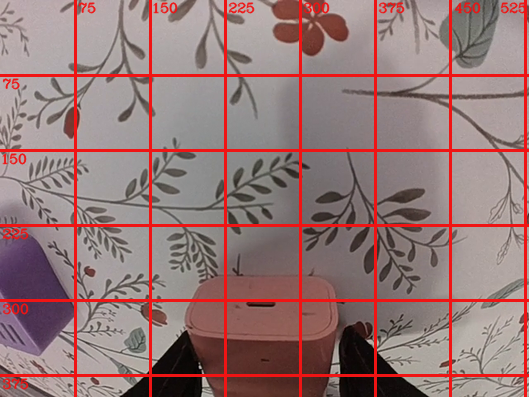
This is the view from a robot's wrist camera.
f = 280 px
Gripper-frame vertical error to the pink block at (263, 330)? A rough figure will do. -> up: 26mm
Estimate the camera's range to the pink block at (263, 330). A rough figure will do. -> 69mm
